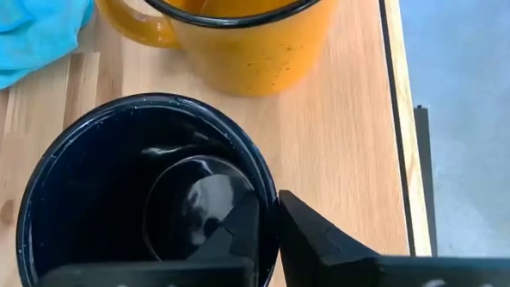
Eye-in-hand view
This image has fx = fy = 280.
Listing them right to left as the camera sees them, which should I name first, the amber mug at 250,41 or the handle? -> the amber mug
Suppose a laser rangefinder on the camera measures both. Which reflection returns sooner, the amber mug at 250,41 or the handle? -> the amber mug
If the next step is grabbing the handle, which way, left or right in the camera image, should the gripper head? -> left
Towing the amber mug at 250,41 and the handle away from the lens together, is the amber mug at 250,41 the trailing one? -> yes
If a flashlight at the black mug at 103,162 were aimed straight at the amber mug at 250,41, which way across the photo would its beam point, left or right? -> right
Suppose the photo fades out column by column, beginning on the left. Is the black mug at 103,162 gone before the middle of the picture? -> yes
